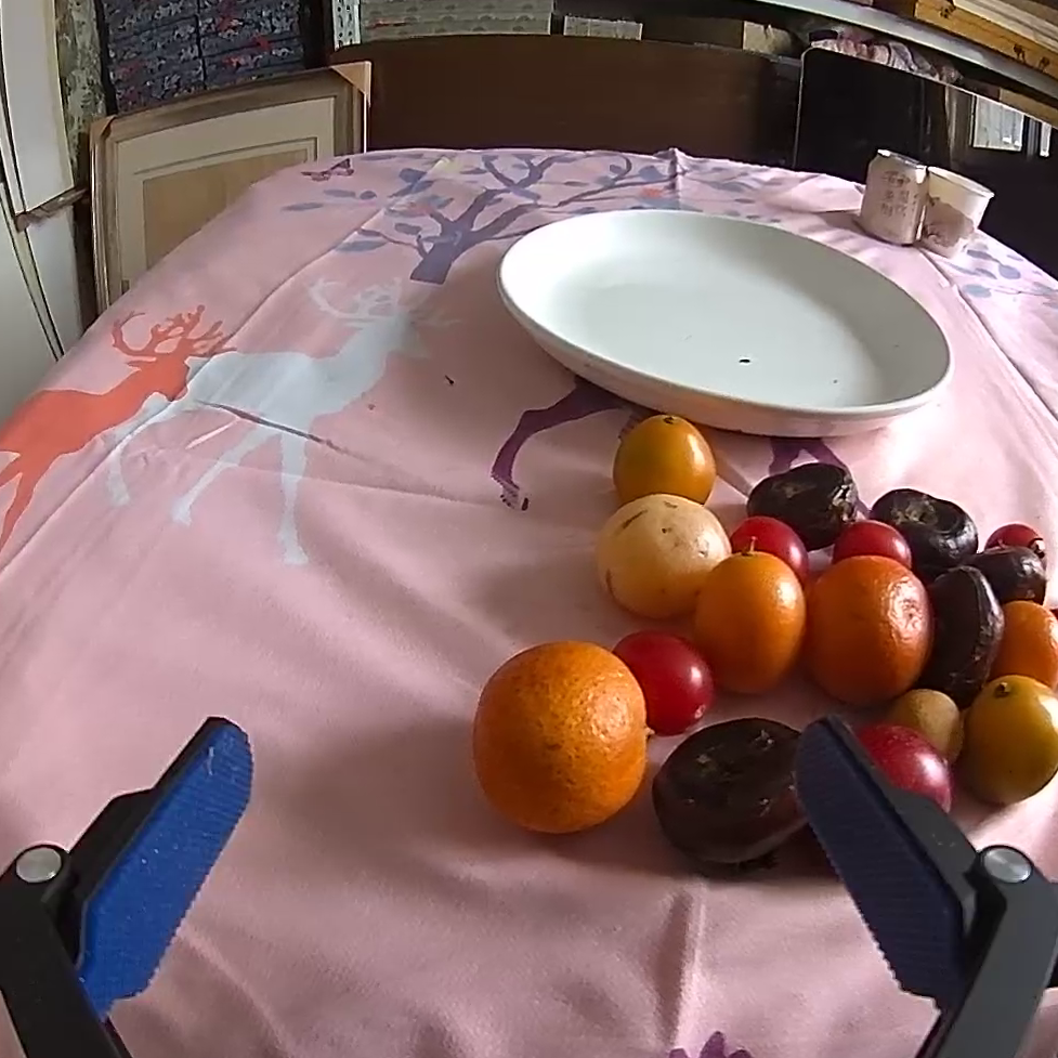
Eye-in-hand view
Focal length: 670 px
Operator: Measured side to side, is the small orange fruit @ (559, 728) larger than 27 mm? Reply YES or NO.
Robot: YES
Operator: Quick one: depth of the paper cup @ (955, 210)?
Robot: 501 mm
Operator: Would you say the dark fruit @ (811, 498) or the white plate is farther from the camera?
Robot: The white plate
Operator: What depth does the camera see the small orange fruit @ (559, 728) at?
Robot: 139 mm
